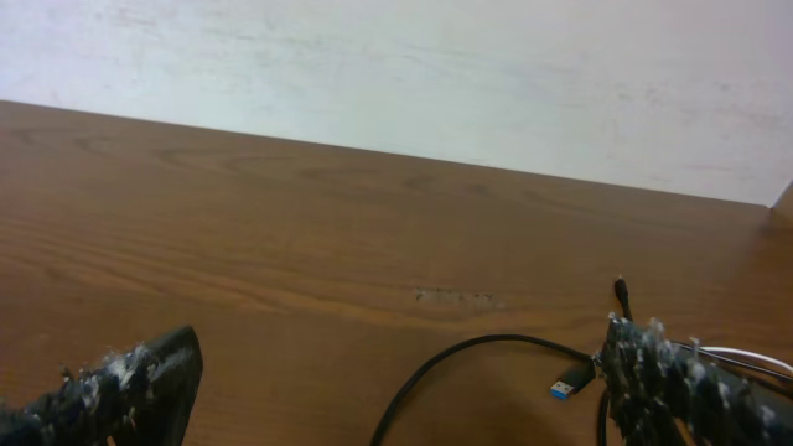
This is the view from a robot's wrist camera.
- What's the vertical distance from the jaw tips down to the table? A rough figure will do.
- ~163 mm
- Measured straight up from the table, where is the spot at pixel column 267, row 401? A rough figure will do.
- ~0 mm
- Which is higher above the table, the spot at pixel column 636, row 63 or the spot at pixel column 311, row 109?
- The spot at pixel column 636, row 63
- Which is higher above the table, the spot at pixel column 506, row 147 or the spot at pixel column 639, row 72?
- The spot at pixel column 639, row 72
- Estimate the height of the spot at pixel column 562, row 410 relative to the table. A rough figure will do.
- ~0 mm
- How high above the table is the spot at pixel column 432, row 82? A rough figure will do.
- ~113 mm
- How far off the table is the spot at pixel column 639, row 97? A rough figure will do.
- ~133 mm
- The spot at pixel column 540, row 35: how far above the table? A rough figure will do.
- ~191 mm
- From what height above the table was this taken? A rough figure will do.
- ~242 mm
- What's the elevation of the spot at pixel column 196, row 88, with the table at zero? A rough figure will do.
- ~62 mm
